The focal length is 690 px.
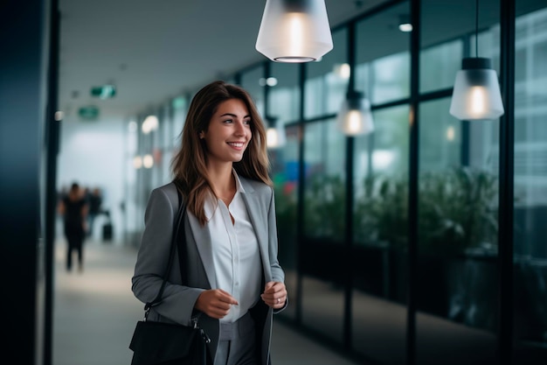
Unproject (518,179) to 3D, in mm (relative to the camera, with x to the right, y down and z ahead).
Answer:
(1625, -17, 4605)

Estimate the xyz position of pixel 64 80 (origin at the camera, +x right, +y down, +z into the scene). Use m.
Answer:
(-3.94, -1.91, 13.07)

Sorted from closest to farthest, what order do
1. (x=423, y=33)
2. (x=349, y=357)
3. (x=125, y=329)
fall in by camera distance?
(x=423, y=33) < (x=349, y=357) < (x=125, y=329)

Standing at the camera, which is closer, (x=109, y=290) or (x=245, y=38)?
(x=245, y=38)

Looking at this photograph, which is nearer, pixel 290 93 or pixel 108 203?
pixel 290 93

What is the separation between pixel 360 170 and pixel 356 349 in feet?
5.83

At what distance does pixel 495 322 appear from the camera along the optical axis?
15.7ft

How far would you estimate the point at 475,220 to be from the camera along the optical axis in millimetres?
5059

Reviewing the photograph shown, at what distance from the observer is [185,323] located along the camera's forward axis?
2184 millimetres

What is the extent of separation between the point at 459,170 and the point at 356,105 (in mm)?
1421

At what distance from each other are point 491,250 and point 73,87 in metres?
10.9

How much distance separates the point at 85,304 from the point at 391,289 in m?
5.12

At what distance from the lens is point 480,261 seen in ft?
16.4

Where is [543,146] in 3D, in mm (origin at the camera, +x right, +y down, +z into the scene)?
(1699, -226, 4379)

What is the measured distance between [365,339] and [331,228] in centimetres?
134

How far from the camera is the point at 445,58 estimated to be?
545 cm

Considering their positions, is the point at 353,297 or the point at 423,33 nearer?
the point at 423,33

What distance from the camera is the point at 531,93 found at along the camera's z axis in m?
4.48

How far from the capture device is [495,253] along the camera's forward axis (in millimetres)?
4801

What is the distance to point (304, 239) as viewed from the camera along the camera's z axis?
8281mm

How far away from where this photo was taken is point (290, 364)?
650 cm

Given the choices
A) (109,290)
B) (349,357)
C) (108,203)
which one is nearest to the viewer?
(349,357)

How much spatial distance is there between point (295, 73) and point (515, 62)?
13.4 ft
